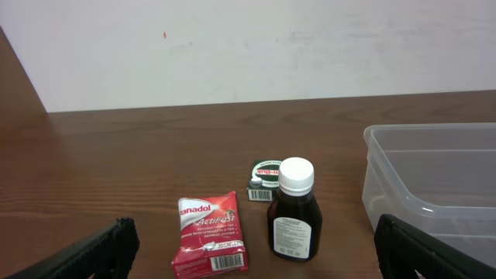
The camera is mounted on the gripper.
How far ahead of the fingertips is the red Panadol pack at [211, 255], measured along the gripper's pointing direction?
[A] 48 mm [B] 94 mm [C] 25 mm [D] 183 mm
B
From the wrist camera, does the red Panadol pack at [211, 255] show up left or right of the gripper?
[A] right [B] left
B
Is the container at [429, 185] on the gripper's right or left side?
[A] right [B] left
A
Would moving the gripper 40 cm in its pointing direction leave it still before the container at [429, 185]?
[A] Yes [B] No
B
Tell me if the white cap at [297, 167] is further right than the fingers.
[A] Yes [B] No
A
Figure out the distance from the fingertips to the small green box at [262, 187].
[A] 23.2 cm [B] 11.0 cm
A
